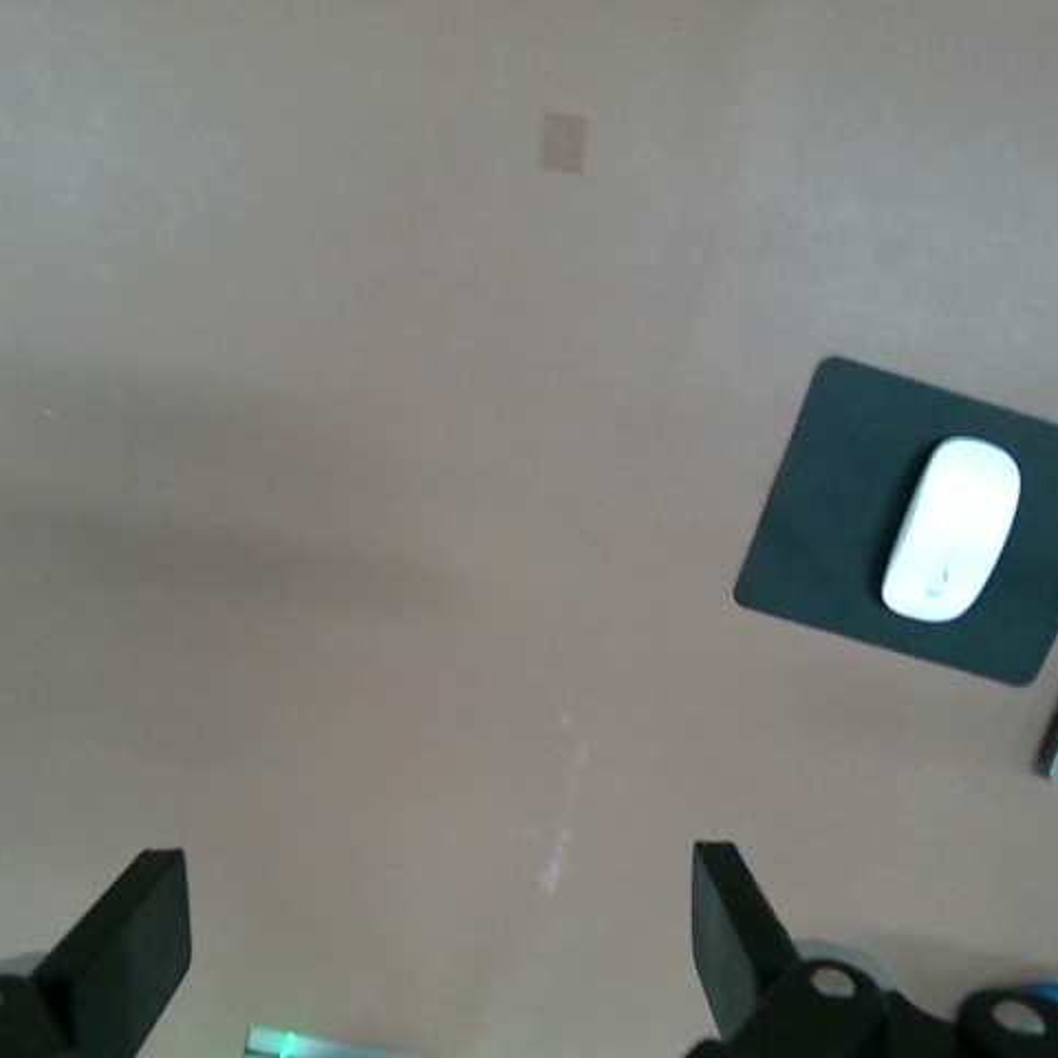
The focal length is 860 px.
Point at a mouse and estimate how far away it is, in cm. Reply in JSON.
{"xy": [953, 532], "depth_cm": 50.2}
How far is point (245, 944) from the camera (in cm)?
61.3
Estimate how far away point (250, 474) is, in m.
0.527
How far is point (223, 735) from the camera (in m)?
0.571
